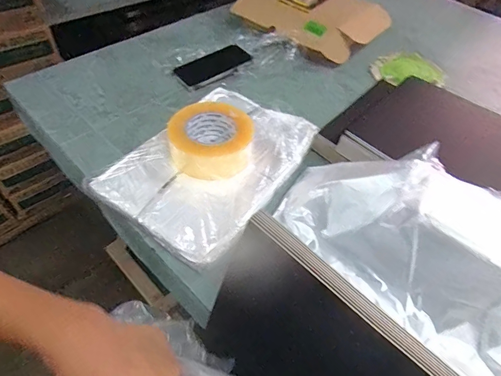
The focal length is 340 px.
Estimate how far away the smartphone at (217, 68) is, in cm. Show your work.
Edges: (181, 80), (247, 52)
Real span parallel to the image plane ≈ 15.3 cm
Span in pixels = √((247 - 181)² + (80 - 52)²) = 72 px
Distance = focal length × real span / span in pixels = 340 × 15.3 / 72 = 72.2 cm
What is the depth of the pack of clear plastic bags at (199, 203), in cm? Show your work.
Edges: (289, 113), (172, 252)
Real span parallel to the image plane ≈ 29.2 cm
Span in pixels = √((289 - 172)² + (252 - 113)²) = 182 px
Distance = focal length × real span / span in pixels = 340 × 29.2 / 182 = 54.5 cm
